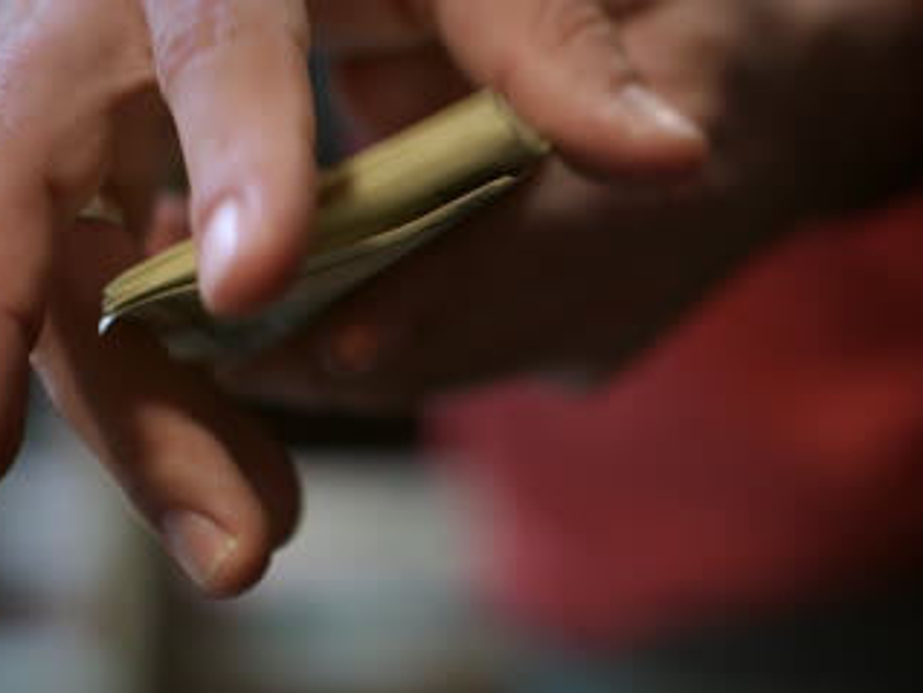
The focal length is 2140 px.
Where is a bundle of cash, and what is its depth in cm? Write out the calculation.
Position in the image: (343, 230)
Edge pixels: (100, 329), (529, 131)
Size in pixels = √((529 − 100)² + (329 − 131)²) = 472 px
Real size ≈ 7.5 cm
Depth = focal length × real size ÷ size in pixels = 2140 × 7.5 ÷ 472 = 34.0 cm
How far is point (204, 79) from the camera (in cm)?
33.1
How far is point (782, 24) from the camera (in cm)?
42.6
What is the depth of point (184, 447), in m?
0.358
